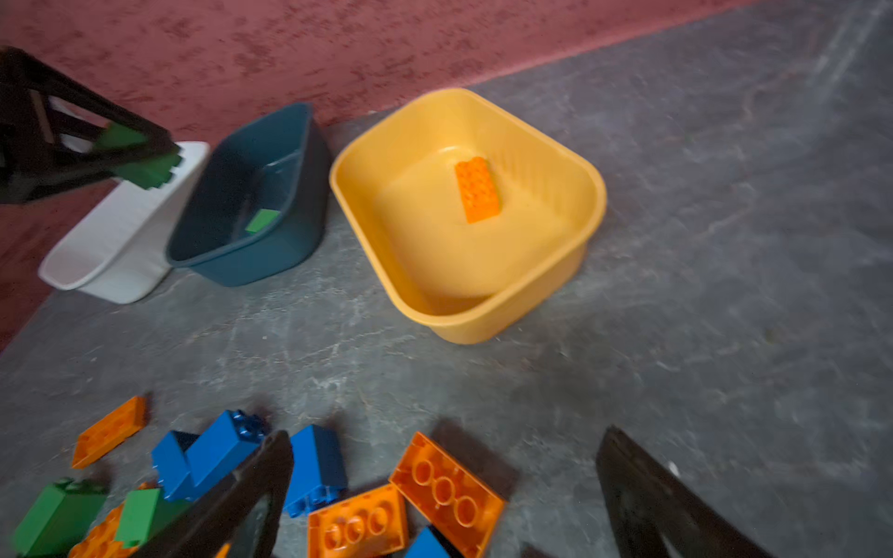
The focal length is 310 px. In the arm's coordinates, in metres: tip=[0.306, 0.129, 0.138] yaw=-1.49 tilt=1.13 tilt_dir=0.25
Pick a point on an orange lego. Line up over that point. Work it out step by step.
Orange lego: at (451, 496)
Spot straight below the gripper: (509, 482)
Error right in the image ≈ -0.032 m
Error up in the image ≈ -0.006 m
Image right, in the arm's axes = (cos(yaw), sin(yaw)) = (cos(-1.49), sin(-1.49)) = (0.081, -0.997)
Image up, in the arm's axes = (-sin(yaw), cos(yaw)) = (0.997, 0.081)
Move = error right × image right + error up × image up = -0.032 × (0.081, -0.997) + (-0.006) × (0.997, 0.081) = (-0.009, 0.031) m
Target = tip + move = (0.306, 0.129) + (-0.009, 0.031) = (0.297, 0.160) m
Distance to move = √((-0.009)² + 0.031²) = 0.032 m
Lined up before the move (within 0.02 m)? 0.032 ≥ 0.02, so no
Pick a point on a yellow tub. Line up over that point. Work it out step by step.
Yellow tub: at (463, 275)
Spot straight below the gripper: (509, 482)
Error right in the image ≈ -0.020 m
Error up in the image ≈ 0.145 m
Image right, in the arm's axes = (cos(yaw), sin(yaw)) = (cos(-1.49), sin(-1.49)) = (0.081, -0.997)
Image up, in the arm's axes = (-sin(yaw), cos(yaw)) = (0.997, 0.081)
Move = error right × image right + error up × image up = -0.020 × (0.081, -0.997) + 0.145 × (0.997, 0.081) = (0.143, 0.032) m
Target = tip + move = (0.306, 0.129) + (0.143, 0.032) = (0.449, 0.161) m
Distance to move = √(0.143² + 0.032²) = 0.147 m
Lined up before the move (within 0.02 m)? 0.147 ≥ 0.02, so no
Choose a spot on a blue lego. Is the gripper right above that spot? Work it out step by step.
Blue lego: at (317, 483)
Spot straight below the gripper: (509, 482)
Error right in the image ≈ -0.115 m
Error up in the image ≈ 0.001 m
Image right, in the arm's axes = (cos(yaw), sin(yaw)) = (cos(-1.49), sin(-1.49)) = (0.081, -0.997)
Image up, in the arm's axes = (-sin(yaw), cos(yaw)) = (0.997, 0.081)
Move = error right × image right + error up × image up = -0.115 × (0.081, -0.997) + 0.001 × (0.997, 0.081) = (-0.008, 0.115) m
Target = tip + move = (0.306, 0.129) + (-0.008, 0.115) = (0.298, 0.244) m
Distance to move = √((-0.008)² + 0.115²) = 0.115 m
Lined up (within 0.02 m)? 0.115 ≥ 0.02, so no
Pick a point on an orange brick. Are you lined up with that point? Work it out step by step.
Orange brick: at (472, 175)
Spot straight below the gripper: (509, 482)
Error right in the image ≈ 0.000 m
Error up in the image ≈ 0.240 m
Image right, in the arm's axes = (cos(yaw), sin(yaw)) = (cos(-1.49), sin(-1.49)) = (0.081, -0.997)
Image up, in the arm's axes = (-sin(yaw), cos(yaw)) = (0.997, 0.081)
Move = error right × image right + error up × image up = 0.000 × (0.081, -0.997) + 0.240 × (0.997, 0.081) = (0.239, 0.019) m
Target = tip + move = (0.306, 0.129) + (0.239, 0.019) = (0.545, 0.148) m
Distance to move = √(0.239² + 0.019²) = 0.240 m
Lined up (within 0.02 m)? 0.240 ≥ 0.02, so no
